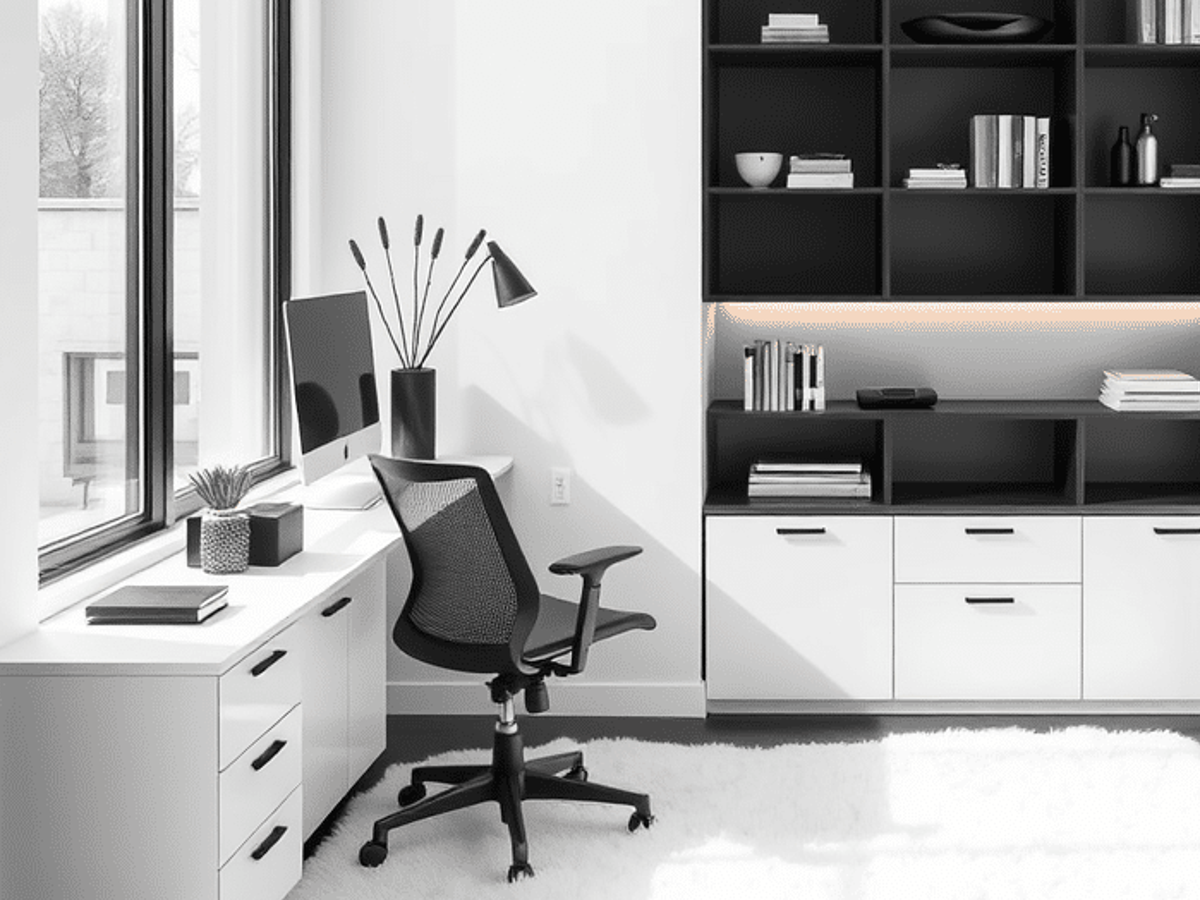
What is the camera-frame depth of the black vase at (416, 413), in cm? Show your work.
Edges: (413, 368), (413, 458)
Real size across the line of sight ~ 25.6 cm
Size in pixels = 458 - 368 = 90 px
Focal length ~ 1670 px
Depth = focal length * real size / size in pixels = 1670 * 25.6 / 90 = 475.0 cm
